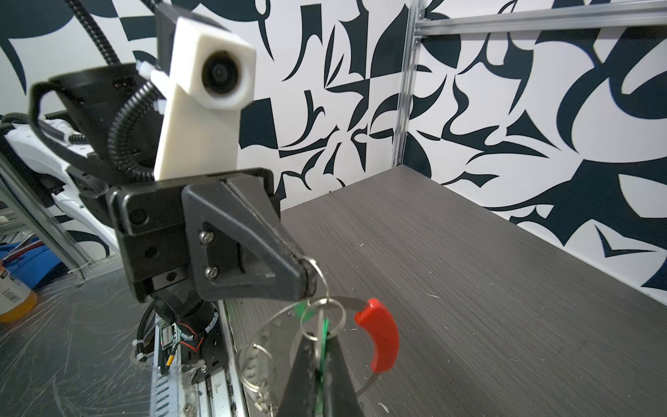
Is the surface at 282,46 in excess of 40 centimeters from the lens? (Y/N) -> Y
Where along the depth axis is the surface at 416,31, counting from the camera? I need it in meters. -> 0.700 meters
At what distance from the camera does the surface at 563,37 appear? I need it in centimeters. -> 45.9 centimeters
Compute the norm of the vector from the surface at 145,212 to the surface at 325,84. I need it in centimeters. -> 67.0 centimeters
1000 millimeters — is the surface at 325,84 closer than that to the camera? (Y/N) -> Y
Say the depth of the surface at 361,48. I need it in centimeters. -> 67.8 centimeters
